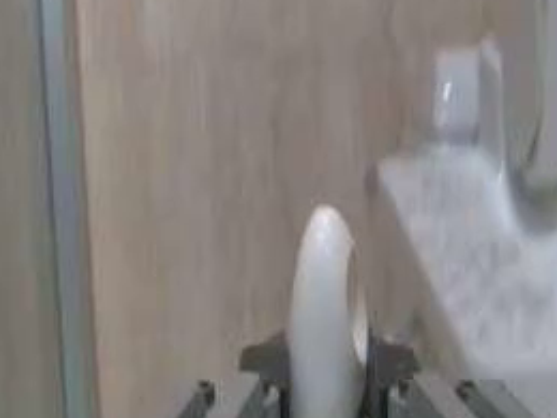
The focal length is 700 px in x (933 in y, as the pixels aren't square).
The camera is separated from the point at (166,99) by 74.9 cm.
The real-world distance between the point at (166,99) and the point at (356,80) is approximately 20.8 cm.
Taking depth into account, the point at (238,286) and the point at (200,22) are 21.8 cm apart.
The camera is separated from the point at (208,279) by 75.5 cm.
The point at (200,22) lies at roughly 74.8 cm from the camera.
